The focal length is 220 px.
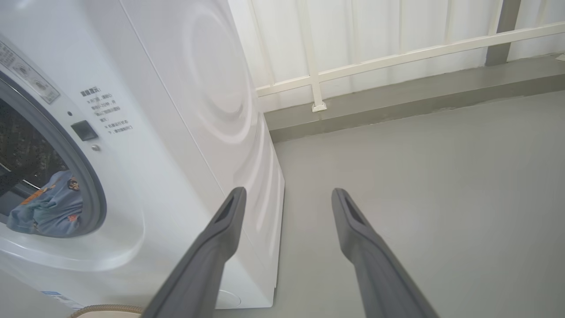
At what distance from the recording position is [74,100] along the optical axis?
20.0 centimetres

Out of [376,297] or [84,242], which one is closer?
[376,297]

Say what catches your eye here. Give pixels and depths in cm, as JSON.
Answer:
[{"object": "white railing", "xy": [397, 57], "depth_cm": 96.8}]

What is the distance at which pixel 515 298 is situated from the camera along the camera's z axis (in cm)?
37.5

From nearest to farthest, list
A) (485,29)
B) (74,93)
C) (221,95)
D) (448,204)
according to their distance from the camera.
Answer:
(74,93)
(221,95)
(448,204)
(485,29)

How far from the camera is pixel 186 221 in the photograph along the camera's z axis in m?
0.297

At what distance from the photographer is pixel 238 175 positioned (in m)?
0.399

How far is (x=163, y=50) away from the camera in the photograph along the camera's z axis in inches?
9.59

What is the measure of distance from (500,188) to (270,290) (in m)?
0.663

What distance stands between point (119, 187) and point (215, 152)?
135mm

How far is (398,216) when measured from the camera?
591 mm

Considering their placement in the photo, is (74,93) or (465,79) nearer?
(74,93)

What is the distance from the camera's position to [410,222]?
56.6 cm

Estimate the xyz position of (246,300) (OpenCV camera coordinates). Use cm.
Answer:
(-7.1, 25.7, 44.4)

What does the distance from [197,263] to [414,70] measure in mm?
1374

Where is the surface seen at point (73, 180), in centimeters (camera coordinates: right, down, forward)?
(-34.5, 0.9, 35.4)

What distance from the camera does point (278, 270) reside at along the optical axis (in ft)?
1.831

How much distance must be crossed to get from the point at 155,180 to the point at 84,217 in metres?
0.196
